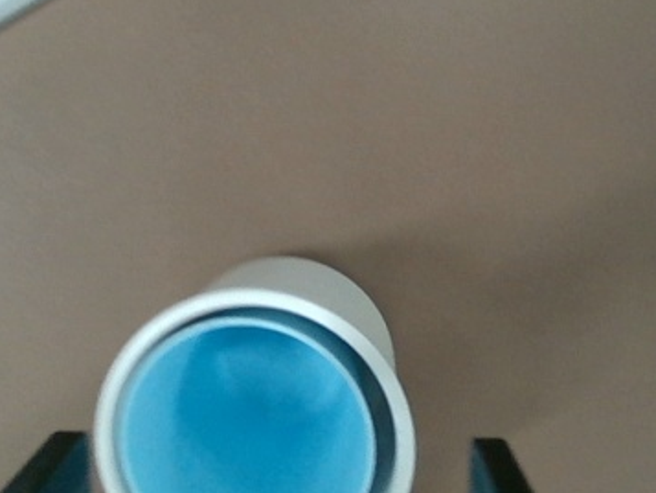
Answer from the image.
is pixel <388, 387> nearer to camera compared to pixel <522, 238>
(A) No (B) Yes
B

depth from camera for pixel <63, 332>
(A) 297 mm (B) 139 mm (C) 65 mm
A

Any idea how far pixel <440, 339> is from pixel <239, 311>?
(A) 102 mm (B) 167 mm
A

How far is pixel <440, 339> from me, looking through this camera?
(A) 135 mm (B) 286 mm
B

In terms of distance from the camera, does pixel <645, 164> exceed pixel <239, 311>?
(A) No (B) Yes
B

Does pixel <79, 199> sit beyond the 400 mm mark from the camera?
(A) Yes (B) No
B

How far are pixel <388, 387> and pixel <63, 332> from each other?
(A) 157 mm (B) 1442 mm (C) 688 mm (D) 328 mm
A

